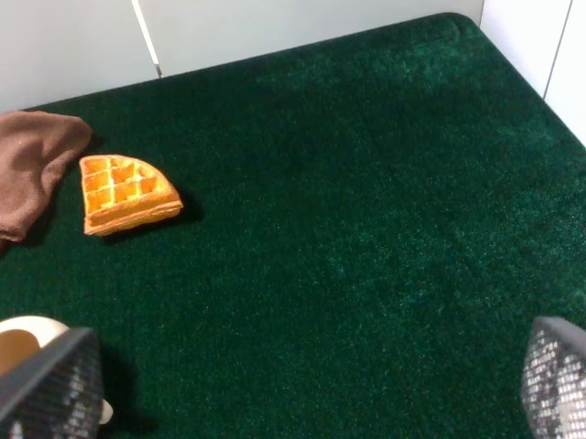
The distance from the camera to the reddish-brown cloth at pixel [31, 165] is 54.3 centimeters.
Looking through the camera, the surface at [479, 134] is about 54.0 centimeters away.
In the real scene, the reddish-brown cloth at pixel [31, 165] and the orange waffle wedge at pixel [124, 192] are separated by 11.9 centimeters, point to point.
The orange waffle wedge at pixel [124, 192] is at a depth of 49.3 centimeters.
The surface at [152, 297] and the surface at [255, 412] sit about 13.2 centimeters from each other.
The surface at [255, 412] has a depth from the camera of 38.7 centimeters.
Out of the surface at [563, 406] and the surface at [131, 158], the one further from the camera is the surface at [131, 158].
